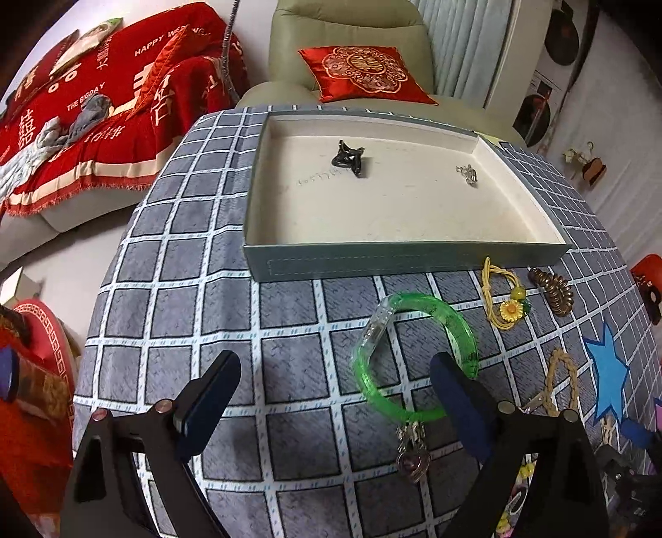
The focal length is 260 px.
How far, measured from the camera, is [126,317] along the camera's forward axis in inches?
5.13

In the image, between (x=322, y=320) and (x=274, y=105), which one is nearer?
(x=322, y=320)

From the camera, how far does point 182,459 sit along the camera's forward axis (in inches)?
1.96

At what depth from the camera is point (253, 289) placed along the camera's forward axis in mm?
153

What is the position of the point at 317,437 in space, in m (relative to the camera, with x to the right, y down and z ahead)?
(-0.008, 0.077, 0.111)

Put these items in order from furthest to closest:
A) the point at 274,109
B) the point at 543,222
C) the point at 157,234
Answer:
the point at 274,109, the point at 543,222, the point at 157,234

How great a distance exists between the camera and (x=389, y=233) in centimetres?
18.5

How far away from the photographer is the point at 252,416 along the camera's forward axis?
0.113m

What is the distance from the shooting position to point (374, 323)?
0.145m

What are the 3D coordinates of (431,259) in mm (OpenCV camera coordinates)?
(63, -15, 156)

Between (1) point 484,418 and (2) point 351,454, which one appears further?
(2) point 351,454

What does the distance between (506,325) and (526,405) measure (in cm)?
6.0

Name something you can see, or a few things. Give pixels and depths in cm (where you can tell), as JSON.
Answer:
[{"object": "brown spiral tie", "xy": [555, 290]}, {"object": "silver charm", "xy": [412, 451], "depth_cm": 10.7}, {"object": "shallow grey box", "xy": [414, 259], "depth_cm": 15.4}, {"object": "green translucent bangle", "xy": [418, 352]}, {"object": "yellow sunflower hair tie", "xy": [507, 300]}, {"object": "checked cloth", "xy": [207, 290], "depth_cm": 15.0}]

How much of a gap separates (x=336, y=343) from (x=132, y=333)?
0.134m

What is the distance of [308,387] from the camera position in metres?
0.125

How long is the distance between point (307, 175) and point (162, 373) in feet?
0.643

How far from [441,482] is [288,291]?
0.145m

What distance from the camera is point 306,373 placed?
129 millimetres
